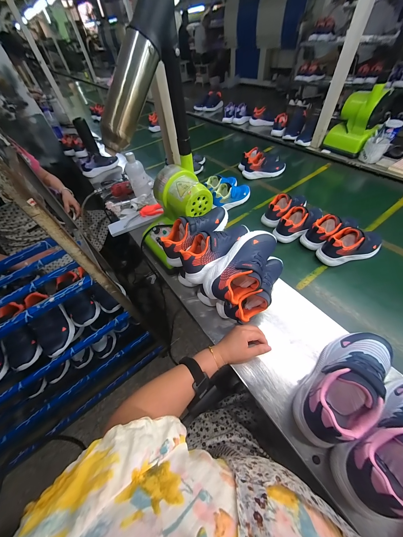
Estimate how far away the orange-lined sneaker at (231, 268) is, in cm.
43.0
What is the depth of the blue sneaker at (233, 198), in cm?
78.9
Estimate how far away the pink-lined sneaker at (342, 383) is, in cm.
34.5
